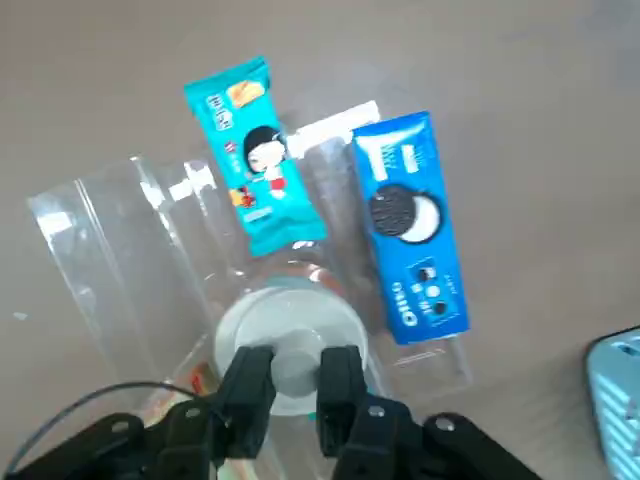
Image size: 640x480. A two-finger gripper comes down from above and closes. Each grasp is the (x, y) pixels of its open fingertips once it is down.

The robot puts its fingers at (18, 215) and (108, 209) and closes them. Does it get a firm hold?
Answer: Yes

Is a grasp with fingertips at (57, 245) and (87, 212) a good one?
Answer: No

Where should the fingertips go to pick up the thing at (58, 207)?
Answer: [[30, 236], [110, 215]]

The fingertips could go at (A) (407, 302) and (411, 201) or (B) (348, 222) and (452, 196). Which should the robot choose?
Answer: B

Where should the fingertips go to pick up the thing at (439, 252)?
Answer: [[355, 240], [452, 218]]

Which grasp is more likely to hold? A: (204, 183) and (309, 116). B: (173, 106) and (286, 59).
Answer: A

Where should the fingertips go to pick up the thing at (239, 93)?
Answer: [[216, 182], [307, 149]]

